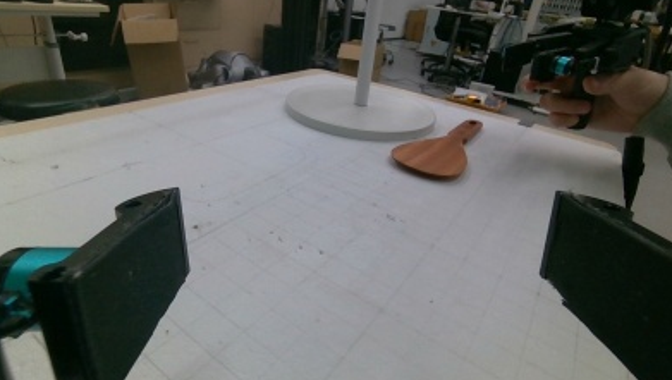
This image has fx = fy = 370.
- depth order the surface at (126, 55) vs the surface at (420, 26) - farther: The surface at (420, 26).
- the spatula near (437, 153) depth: 418 millimeters.
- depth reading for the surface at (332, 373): 175 millimeters.
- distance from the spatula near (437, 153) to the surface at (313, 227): 203 millimeters.
